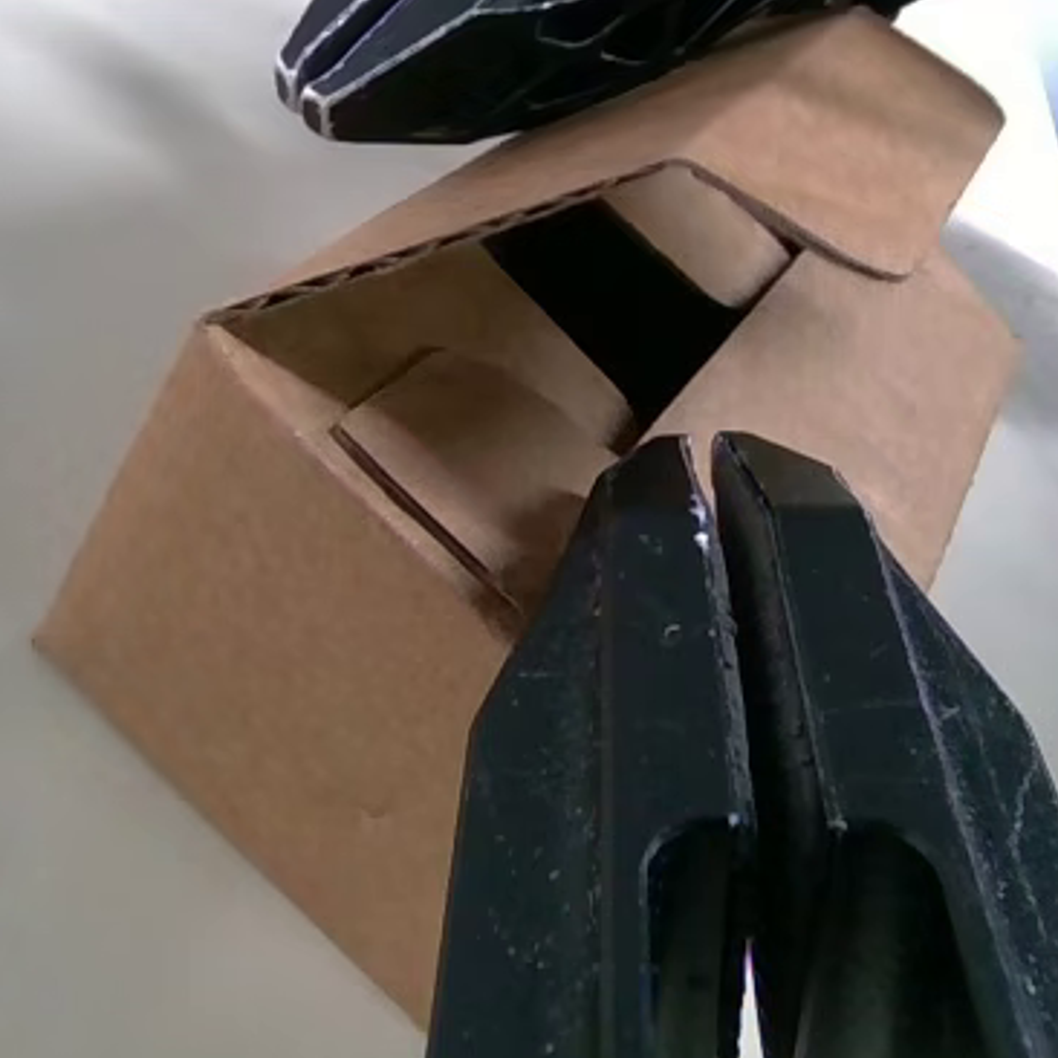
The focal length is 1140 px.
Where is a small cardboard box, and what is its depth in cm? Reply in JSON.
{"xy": [325, 542], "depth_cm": 10.1}
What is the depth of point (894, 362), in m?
0.14
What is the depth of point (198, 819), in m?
0.12
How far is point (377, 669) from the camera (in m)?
0.10
